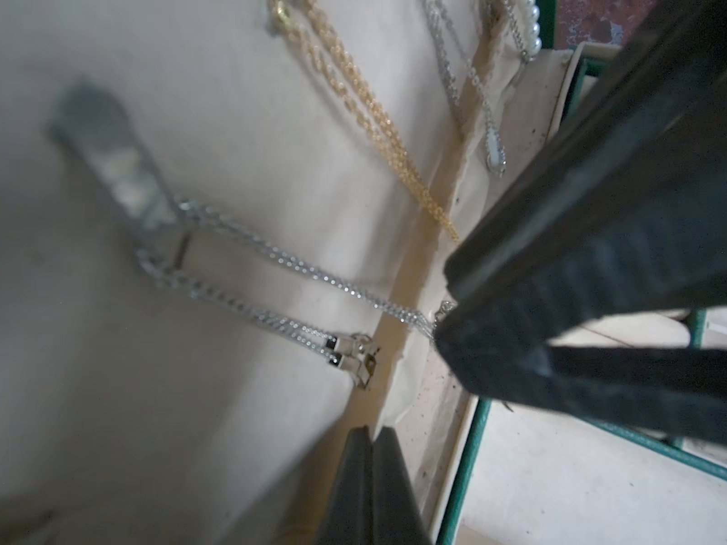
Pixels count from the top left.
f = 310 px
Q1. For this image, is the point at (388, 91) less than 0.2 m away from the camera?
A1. yes

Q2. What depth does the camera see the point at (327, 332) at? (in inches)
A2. 3.0 in

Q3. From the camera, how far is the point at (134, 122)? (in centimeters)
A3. 3.9 cm

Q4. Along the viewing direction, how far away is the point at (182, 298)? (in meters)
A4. 0.048 m

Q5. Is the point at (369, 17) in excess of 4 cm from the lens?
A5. yes

